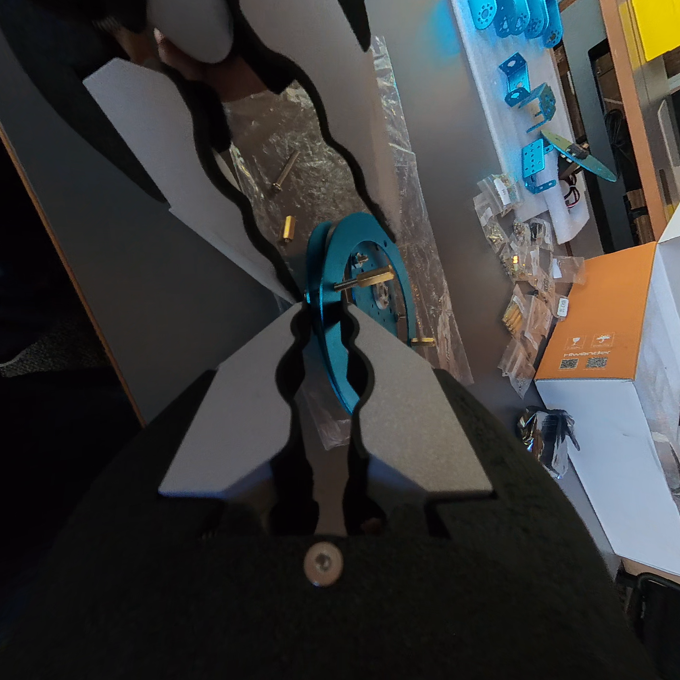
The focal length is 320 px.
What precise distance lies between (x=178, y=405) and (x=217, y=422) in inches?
0.50

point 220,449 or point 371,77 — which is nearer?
point 220,449

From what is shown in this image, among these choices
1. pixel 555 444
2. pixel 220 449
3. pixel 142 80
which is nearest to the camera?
pixel 220 449

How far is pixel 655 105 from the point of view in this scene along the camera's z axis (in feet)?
3.558

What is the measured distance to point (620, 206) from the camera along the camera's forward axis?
3.540 ft

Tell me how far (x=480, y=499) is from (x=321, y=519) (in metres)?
0.160

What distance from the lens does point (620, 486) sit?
1.304ft

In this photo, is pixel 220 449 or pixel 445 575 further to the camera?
pixel 220 449

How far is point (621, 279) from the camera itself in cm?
43.8

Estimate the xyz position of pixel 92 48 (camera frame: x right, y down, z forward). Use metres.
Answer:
(-0.072, -0.085, 0.092)

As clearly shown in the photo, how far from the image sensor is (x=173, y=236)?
16.3 cm

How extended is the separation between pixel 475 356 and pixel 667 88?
5.941 feet

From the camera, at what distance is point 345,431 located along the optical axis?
21.3 cm

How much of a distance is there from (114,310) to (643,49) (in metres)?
1.672

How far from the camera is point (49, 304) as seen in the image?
0.550 m

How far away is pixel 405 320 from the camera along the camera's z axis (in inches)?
8.63

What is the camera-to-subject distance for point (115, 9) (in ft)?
0.293

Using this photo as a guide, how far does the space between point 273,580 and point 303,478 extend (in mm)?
152

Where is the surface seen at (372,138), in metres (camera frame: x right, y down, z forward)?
(0.011, -0.070, 0.114)

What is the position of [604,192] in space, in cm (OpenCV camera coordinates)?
(85.9, -48.1, 109.3)

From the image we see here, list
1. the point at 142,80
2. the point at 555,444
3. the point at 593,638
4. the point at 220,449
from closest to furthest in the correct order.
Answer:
1. the point at 593,638
2. the point at 220,449
3. the point at 142,80
4. the point at 555,444

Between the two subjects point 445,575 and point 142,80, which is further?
point 142,80

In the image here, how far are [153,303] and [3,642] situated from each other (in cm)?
30.5
